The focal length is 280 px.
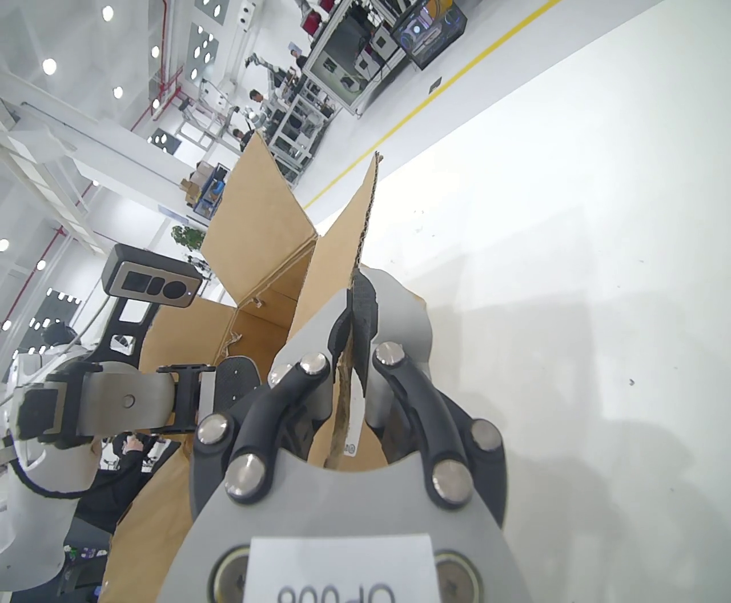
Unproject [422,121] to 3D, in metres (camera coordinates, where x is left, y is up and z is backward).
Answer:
(-0.491, 1.284, -1.994)

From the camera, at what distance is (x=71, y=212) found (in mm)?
4239

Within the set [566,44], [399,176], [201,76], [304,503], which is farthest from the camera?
[201,76]

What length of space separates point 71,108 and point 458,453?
6.080m

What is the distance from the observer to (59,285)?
5001 mm

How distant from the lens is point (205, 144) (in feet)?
16.873

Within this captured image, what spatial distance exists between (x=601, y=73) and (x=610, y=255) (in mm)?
214

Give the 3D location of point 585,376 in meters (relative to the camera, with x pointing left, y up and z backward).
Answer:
(-0.157, -0.056, -0.179)

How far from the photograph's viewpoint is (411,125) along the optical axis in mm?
2111

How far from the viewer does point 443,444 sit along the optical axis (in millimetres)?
62

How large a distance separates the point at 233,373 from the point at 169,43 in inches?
291.41

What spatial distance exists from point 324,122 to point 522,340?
18.050ft

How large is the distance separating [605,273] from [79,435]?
362 mm

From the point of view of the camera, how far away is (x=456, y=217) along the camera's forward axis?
13.89 inches

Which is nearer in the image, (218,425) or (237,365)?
(218,425)

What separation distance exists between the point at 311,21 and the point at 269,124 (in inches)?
67.48

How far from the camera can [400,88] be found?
265.5cm

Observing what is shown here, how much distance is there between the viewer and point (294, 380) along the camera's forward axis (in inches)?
2.94

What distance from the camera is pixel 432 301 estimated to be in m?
0.330

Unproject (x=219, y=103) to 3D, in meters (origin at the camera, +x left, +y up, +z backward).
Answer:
(2.596, 3.628, -5.038)

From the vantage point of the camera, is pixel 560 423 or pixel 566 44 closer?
pixel 560 423

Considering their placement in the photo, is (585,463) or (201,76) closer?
(585,463)

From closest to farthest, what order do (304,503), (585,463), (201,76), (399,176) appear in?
(304,503)
(585,463)
(399,176)
(201,76)
